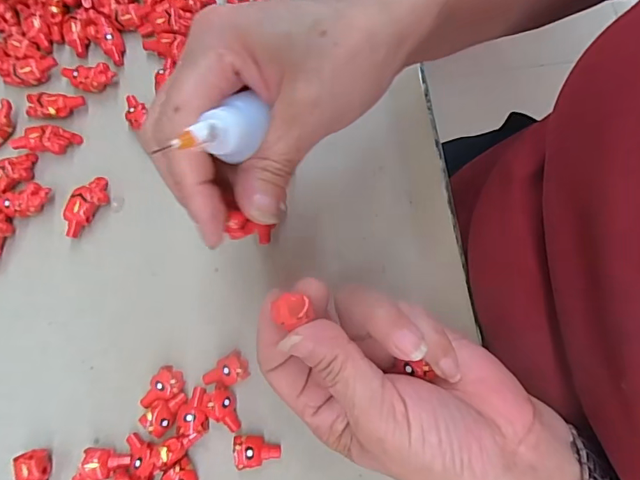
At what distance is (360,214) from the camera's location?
0.301m

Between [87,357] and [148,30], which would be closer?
[87,357]

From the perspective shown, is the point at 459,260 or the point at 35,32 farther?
the point at 35,32

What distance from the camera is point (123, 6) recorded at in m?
0.322

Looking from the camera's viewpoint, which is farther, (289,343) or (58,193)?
(58,193)

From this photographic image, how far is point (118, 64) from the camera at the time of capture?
323mm

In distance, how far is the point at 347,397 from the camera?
0.610 feet

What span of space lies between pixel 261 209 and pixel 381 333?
74mm

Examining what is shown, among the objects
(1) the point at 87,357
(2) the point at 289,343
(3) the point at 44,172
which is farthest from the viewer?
(3) the point at 44,172

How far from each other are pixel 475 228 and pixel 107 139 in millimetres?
253

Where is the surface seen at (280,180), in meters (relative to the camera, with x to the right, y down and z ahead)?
(-0.016, -0.025, 0.186)

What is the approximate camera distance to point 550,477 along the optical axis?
0.190 metres

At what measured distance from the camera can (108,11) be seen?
323 millimetres

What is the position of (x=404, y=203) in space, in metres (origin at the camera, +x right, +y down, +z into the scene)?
(0.057, -0.025, 0.304)

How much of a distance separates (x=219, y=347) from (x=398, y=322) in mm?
120

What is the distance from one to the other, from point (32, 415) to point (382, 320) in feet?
0.712

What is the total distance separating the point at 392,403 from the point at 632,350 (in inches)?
3.70

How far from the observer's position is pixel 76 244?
292 millimetres

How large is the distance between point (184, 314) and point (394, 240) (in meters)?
0.139

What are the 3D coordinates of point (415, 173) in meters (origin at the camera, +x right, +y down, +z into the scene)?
(0.065, -0.045, 0.309)

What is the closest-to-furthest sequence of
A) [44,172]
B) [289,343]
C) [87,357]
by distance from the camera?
1. [289,343]
2. [87,357]
3. [44,172]

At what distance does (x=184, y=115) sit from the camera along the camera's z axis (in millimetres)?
164

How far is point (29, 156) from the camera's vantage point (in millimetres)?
303
